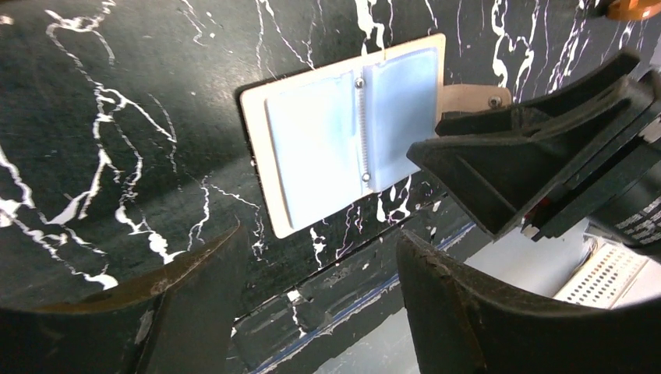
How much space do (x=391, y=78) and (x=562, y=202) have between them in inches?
5.04

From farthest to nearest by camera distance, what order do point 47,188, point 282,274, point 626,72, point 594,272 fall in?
point 594,272 > point 282,274 > point 626,72 > point 47,188

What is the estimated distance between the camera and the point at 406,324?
0.41m

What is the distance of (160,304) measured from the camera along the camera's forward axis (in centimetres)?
6.9

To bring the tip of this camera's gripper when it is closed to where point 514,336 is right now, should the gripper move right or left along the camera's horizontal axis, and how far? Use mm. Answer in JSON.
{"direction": "right", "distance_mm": 33}

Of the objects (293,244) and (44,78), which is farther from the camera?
(293,244)

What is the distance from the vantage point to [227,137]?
0.19m

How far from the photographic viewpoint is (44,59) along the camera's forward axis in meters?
0.13

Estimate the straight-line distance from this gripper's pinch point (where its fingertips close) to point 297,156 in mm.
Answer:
78

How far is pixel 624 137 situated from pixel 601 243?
2.683ft

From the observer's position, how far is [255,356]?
281mm

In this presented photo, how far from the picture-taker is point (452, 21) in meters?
0.25

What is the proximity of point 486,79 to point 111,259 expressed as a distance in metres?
0.31

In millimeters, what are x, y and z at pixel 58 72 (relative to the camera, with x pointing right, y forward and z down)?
(-109, 137, -48)

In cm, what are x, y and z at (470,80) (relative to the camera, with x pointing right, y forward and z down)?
(12.4, 28.5, -9.3)

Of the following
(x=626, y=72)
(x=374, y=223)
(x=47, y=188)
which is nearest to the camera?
(x=47, y=188)

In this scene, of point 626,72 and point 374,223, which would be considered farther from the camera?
point 374,223

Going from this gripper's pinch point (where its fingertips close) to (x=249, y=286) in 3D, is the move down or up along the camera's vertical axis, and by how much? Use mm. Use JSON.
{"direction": "down", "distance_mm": 51}

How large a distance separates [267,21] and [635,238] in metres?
0.23

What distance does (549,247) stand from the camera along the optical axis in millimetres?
599

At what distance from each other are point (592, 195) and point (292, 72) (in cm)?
17.2

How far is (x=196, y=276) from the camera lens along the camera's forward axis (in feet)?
0.29

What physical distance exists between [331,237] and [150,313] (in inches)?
8.19

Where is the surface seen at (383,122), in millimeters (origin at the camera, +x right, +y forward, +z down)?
(42, 241, -48)

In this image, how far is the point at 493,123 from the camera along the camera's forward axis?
0.24m

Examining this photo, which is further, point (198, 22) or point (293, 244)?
point (293, 244)

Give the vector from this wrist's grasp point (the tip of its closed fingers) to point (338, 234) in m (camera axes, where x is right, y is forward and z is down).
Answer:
(0.014, 0.123, 0.018)
